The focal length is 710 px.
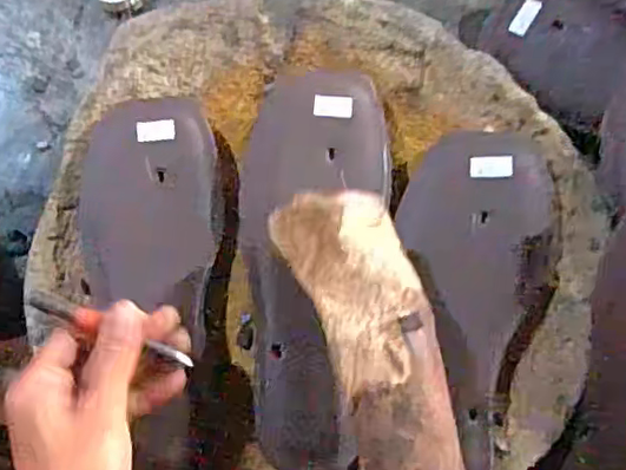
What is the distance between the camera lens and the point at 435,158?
474mm

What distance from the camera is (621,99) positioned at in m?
0.504

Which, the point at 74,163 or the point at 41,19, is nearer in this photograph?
the point at 74,163

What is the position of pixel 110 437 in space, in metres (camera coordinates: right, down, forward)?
(-0.102, 0.102, 0.341)

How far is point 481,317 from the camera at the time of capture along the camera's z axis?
1.489ft

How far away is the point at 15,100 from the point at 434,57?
31.8 centimetres

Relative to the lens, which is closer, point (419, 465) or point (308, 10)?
point (419, 465)

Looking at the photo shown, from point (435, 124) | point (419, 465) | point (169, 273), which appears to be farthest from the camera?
point (435, 124)

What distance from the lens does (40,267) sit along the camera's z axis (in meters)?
0.446

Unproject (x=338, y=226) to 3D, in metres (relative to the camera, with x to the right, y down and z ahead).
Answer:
(0.012, -0.004, 0.388)

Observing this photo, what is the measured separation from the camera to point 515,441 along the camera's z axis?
1.489 feet

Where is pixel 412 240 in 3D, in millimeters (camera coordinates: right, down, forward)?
(61, 5, 468)

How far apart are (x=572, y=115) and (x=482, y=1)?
0.118m

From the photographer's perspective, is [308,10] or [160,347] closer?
[160,347]

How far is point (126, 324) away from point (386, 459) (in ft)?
0.494

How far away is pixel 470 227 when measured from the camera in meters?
0.466

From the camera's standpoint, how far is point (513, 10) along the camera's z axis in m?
0.561

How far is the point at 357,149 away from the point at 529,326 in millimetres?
153

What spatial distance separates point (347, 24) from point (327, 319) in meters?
0.210

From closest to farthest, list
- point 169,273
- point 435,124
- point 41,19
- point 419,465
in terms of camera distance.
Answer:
point 419,465 < point 169,273 < point 435,124 < point 41,19

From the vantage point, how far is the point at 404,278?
38.9 cm

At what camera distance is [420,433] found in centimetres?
35.9

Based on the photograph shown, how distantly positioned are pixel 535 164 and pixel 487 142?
3.2cm
